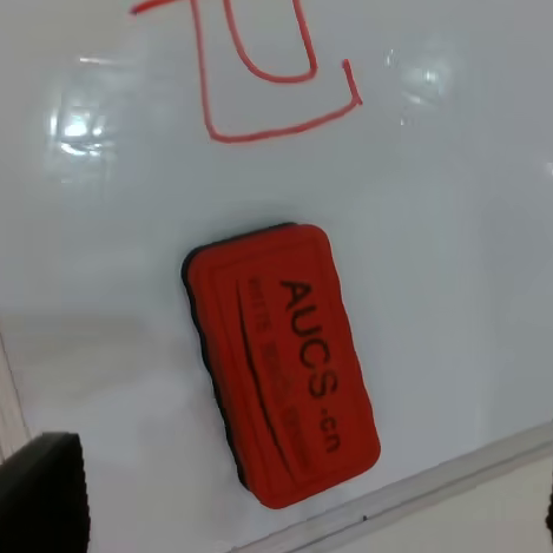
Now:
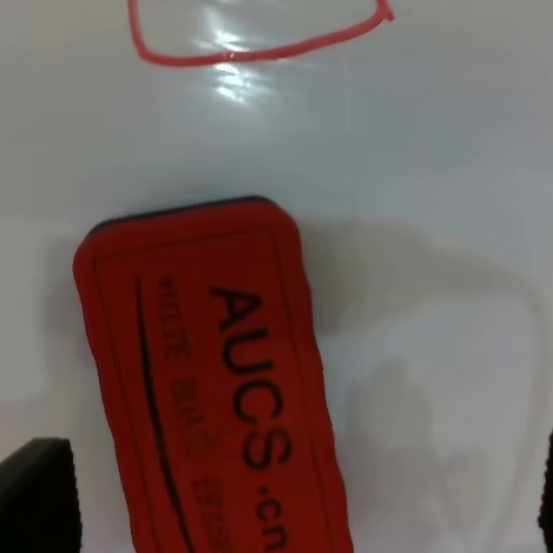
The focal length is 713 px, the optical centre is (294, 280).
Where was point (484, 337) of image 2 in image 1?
[488, 319]
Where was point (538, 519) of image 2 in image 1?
on the gripper
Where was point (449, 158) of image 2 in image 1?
[459, 206]
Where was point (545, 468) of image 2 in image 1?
on the gripper
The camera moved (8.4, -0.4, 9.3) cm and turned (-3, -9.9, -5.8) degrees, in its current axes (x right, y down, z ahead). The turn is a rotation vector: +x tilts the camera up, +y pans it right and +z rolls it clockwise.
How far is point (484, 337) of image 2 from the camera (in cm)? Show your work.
Same point in image 1: (488, 319)
Lens distortion: small
With the camera's turn undone = (488, 319) rotated by (3, 9.9, 5.8) degrees = (624, 310)
Disparity in x = 624 - 484 = 140 px
Pixels from centre = 624 - 294 = 330 px
Depth = (focal length × move right - pixels from centre × move ahead) / disparity = (713 × 8.4 - 330 × 9.3) / 140 = (5989.2 - 3069) / 140 = 2920.2 / 140 = 20.9 cm
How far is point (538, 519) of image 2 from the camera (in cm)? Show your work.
Same point in image 1: it moves with the camera, so can't triangulate
Estimated depth ≈ 10.5 cm
